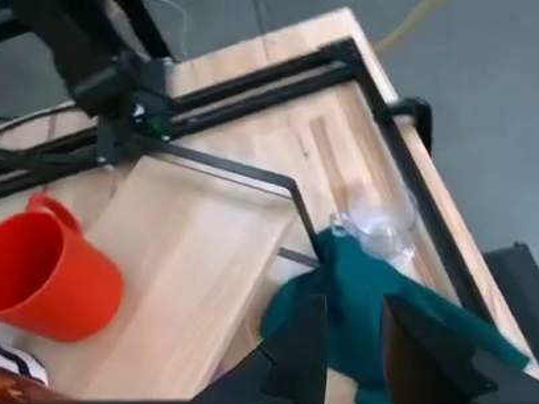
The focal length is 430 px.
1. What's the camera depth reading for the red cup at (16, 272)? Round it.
Roughly 35 centimeters.
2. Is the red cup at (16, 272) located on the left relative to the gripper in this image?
yes
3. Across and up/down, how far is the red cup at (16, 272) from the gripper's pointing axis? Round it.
26 centimeters to the left / 9 centimeters down.
